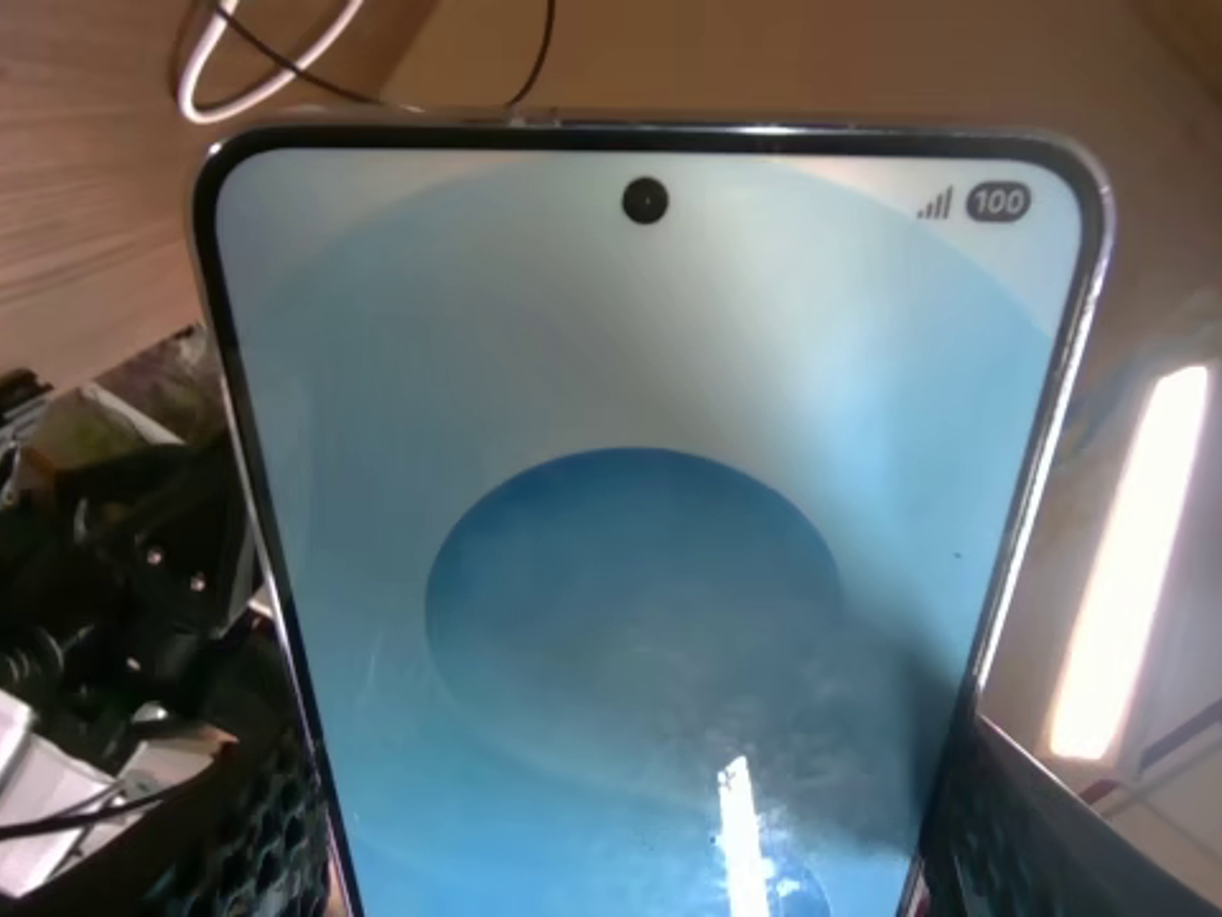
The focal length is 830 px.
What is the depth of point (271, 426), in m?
0.07
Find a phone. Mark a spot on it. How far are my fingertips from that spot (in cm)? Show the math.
Where the fingertips would meet: pixel (617, 753), depth ~ 9.5 cm
Phone: pixel (650, 365), depth ~ 6.8 cm
Ahead = object depth - fingertip depth = 6.8 - 9.5 = -2.7 cm
Right of the fingertips ~ 0.3 cm
Down from the fingertips ~ -4.2 cm
Distance = sqrt(ahead**2 + right**2 + down**2) = sqrt((-2.7)**2 + 0.3**2 + (-4.2)**2) = 5.0 cm
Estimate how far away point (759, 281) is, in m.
0.07
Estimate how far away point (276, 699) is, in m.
0.45
